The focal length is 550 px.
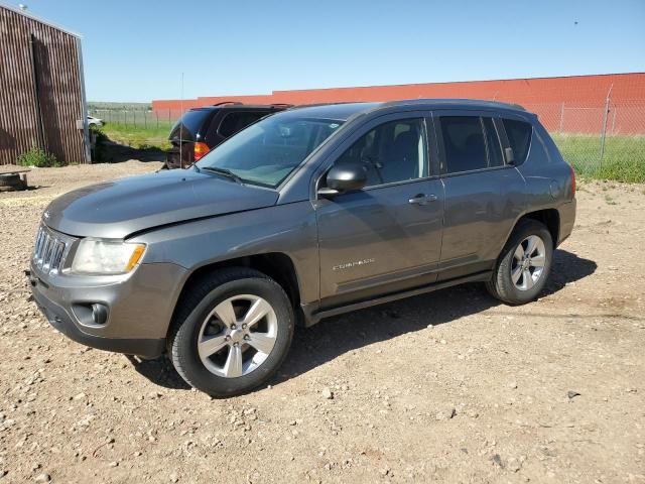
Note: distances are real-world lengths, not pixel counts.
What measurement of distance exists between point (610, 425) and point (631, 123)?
2503 cm

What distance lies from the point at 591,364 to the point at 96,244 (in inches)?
138

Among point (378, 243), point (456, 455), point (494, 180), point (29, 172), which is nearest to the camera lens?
point (456, 455)

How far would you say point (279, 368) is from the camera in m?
3.85

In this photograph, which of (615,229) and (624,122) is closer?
(615,229)

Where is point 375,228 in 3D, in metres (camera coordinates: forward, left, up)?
(3.92, -0.38, 0.10)

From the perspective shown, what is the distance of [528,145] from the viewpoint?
16.7 feet

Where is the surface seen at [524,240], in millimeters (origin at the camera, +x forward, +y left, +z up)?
(5105, -1868, 14)

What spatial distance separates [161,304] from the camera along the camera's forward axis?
315cm

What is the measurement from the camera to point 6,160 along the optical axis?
16562mm

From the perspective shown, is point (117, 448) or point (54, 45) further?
point (54, 45)

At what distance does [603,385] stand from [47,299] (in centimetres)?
363

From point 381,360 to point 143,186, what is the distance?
2.11 meters

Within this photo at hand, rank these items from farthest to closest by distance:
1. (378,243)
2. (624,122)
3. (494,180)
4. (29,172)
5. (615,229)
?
1. (624,122)
2. (29,172)
3. (615,229)
4. (494,180)
5. (378,243)

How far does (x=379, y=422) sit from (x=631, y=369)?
201cm

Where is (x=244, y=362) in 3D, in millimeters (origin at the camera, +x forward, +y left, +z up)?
(3607, 510, -786)

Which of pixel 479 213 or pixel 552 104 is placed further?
pixel 552 104

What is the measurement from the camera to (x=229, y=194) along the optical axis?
354 centimetres

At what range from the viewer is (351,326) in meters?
4.69

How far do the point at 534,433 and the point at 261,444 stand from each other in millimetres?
1566

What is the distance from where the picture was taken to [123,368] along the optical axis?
3.85 meters

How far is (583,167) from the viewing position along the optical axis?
14484 millimetres

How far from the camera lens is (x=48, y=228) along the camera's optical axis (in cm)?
351
